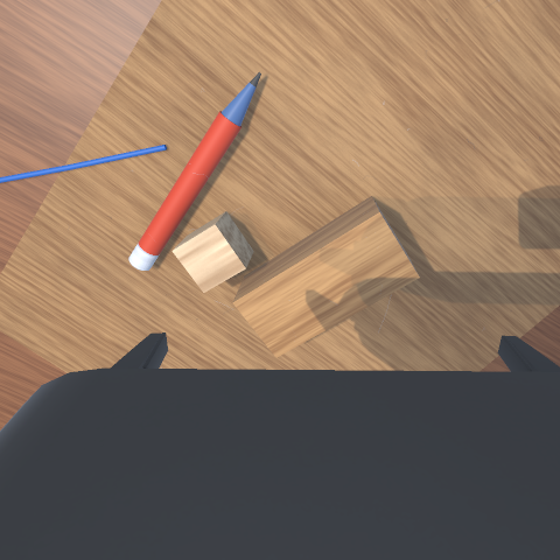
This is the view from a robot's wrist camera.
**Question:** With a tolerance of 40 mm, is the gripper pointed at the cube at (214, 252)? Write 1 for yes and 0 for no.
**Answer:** 0

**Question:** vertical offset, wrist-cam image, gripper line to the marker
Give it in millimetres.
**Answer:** 25 mm up

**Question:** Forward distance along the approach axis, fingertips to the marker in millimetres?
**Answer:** 139 mm

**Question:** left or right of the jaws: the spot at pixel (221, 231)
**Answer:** Left

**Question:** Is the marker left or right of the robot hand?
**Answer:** Left

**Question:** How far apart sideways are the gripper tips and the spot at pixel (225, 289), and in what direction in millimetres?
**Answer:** 64 mm to the left

